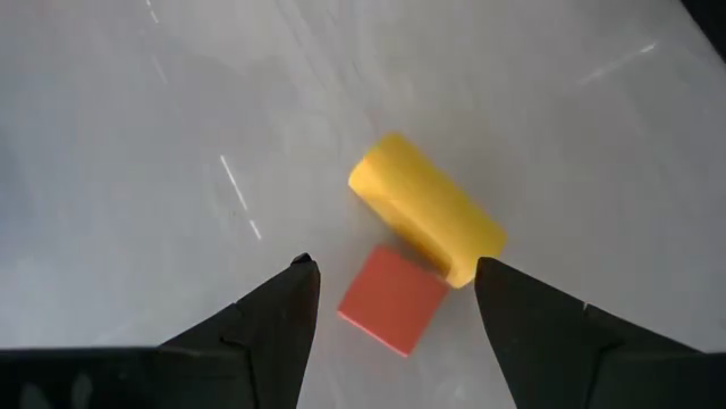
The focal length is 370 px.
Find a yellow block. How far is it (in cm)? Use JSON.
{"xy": [397, 181], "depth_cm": 12.5}
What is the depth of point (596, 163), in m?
0.154
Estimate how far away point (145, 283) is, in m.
0.151
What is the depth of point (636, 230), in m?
0.150
